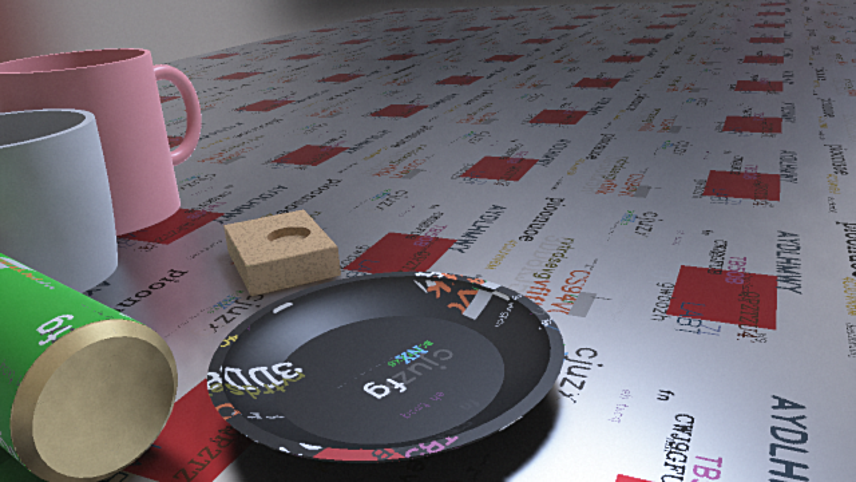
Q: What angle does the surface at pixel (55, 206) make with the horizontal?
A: 88°.
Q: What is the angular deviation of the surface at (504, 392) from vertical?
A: 65°.
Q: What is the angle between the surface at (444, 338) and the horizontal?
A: 0°.
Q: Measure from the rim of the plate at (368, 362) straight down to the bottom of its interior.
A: 0.011 m.
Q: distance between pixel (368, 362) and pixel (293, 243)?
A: 0.108 m.
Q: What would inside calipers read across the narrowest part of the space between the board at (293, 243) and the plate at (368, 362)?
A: 0.035 m.
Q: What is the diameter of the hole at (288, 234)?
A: 0.023 m.
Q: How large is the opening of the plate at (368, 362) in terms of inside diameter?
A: 0.121 m.
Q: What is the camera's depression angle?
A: 22°.
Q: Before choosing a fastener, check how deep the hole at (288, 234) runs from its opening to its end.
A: 0.005 m.
